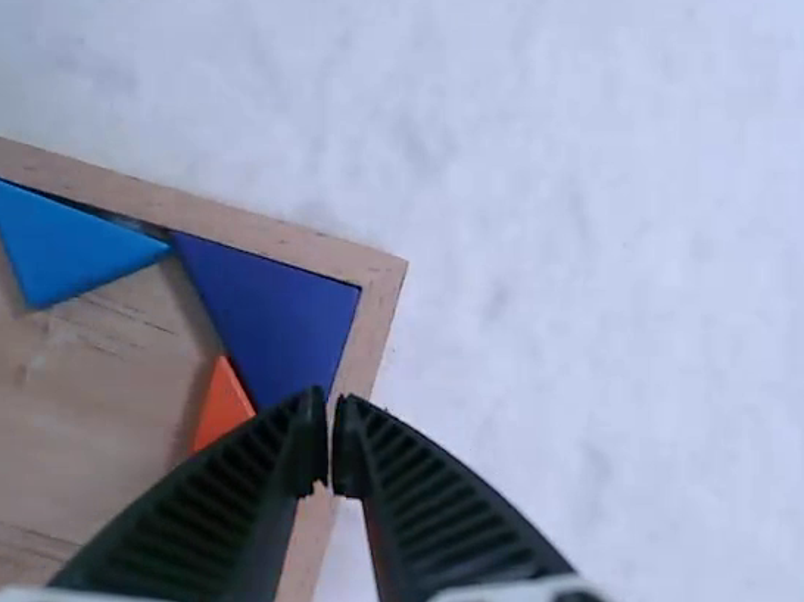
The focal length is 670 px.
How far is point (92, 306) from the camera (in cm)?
16.0
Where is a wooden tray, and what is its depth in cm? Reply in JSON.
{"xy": [30, 423], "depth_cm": 15.6}
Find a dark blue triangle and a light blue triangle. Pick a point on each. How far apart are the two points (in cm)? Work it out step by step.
Dark blue triangle: at (281, 317), depth ≈ 15.7 cm
Light blue triangle: at (65, 250), depth ≈ 15.5 cm
Difference across the image ≈ 5.2 cm
Depth difference = 15.7 - 15.5 = 0.2 cm
Straight-line distance = sqrt(difference across the image^2 + depth difference^2) = sqrt(5.2^2 + 0.2^2) = 5.2 cm
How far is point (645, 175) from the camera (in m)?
0.177
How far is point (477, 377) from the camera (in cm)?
16.6
